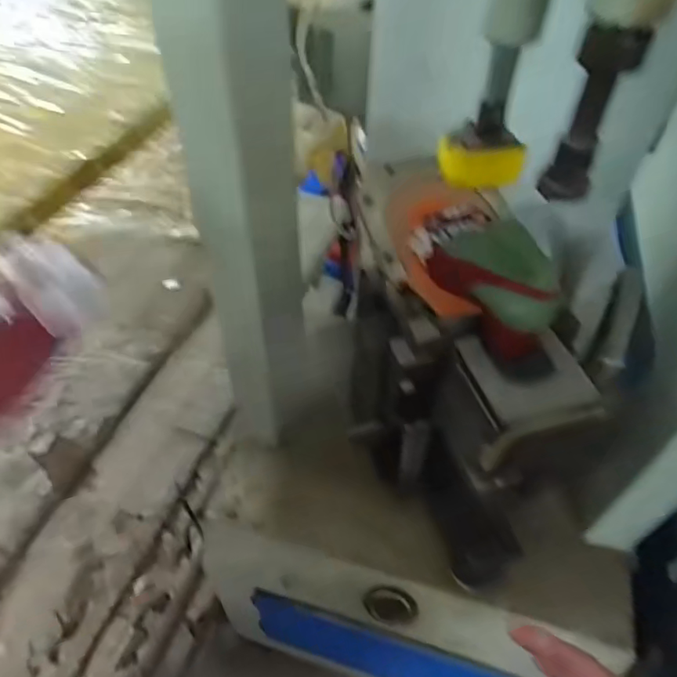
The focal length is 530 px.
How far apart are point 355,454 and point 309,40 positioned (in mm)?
652

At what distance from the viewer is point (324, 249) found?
1.221 meters

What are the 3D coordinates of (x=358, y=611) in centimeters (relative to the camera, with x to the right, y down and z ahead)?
(3.2, 43.3, 84.0)

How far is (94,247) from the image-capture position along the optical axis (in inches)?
33.92

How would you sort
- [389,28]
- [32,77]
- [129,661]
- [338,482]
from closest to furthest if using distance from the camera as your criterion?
[32,77] < [389,28] < [338,482] < [129,661]

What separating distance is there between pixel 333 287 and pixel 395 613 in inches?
36.87

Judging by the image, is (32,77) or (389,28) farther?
(389,28)

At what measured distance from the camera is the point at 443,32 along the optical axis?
2.196 feet

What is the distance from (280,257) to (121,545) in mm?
525

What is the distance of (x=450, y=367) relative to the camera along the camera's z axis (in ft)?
2.027

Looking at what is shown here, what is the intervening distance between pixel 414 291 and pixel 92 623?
0.645 meters

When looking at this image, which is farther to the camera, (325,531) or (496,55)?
(325,531)

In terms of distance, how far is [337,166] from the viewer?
3.771 feet

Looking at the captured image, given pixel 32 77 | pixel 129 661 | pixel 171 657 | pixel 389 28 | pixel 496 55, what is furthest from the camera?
pixel 171 657

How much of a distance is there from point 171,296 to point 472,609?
25.22 inches

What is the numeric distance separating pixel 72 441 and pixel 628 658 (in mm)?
816

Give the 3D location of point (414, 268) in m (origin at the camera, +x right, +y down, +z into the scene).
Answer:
(0.096, -0.089, 0.672)

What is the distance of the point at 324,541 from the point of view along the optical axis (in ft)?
2.779

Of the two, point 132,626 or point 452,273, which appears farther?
point 132,626

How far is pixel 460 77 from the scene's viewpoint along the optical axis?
25.99 inches

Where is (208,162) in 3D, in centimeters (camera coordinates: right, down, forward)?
(-13.0, -17.6, 53.0)

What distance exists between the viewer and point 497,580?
0.770 m

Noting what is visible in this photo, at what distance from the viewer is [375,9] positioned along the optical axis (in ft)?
2.456
